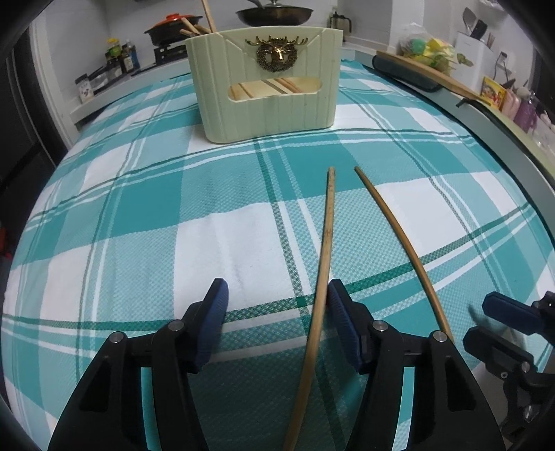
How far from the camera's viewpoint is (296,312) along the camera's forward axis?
4.48 inches

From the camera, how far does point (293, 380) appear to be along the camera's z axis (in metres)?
0.091

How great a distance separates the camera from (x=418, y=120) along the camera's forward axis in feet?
0.872

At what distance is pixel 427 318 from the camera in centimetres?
10.3

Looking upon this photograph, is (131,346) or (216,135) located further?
(216,135)

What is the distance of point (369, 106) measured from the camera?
281 mm

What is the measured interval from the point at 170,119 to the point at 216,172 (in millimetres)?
188

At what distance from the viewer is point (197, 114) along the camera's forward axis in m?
0.278

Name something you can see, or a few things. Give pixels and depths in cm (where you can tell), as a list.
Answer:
- cream utensil holder (267, 101): 18.8 cm
- green mat (520, 135)

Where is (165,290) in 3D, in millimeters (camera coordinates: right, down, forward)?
(-72, 40, 123)

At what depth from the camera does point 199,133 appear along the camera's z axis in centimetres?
23.7

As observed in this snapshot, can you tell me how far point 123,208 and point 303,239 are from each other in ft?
0.556

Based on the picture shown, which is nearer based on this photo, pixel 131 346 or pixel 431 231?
pixel 131 346

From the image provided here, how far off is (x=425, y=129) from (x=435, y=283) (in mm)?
266

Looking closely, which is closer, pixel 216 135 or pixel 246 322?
pixel 246 322

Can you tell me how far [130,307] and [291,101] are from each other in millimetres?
234

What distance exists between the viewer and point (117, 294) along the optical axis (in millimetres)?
119

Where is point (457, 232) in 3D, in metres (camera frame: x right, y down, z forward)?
(0.161, 0.002, 0.140)
